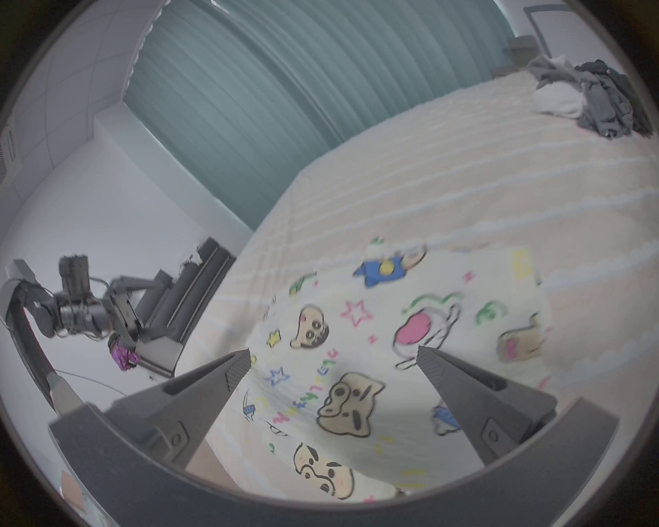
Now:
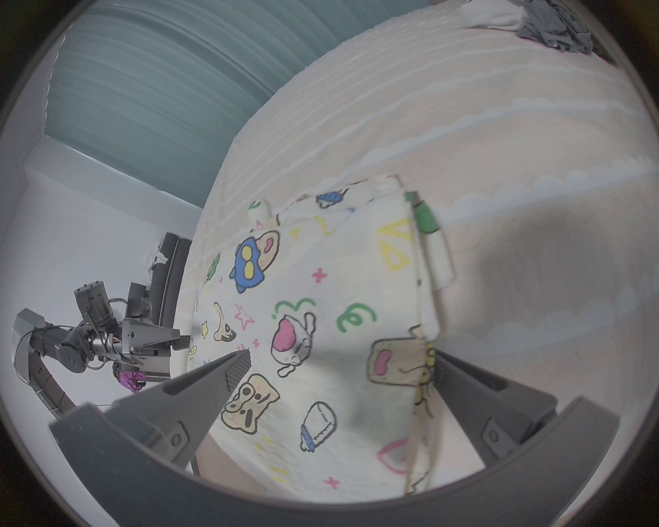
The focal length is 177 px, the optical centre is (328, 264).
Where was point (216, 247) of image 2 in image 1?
[283, 266]
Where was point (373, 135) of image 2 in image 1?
[478, 206]
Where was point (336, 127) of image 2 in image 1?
[438, 190]
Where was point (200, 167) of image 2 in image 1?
[259, 189]
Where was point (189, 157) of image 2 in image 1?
[252, 177]
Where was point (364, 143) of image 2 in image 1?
[471, 212]
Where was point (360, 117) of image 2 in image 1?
[461, 187]
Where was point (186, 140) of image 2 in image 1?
[254, 161]
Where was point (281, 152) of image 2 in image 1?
[373, 198]
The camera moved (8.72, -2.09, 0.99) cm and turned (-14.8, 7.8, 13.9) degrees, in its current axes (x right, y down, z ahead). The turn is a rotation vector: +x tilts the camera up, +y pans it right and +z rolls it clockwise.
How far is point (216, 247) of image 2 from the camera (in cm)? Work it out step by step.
Match in image 1: (283, 266)
Lens distortion: too large to triangulate
Depth ≈ 34.7 cm
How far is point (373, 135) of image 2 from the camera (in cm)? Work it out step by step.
Match in image 1: (478, 206)
Lens distortion: too large to triangulate
Depth ≈ 15.5 cm
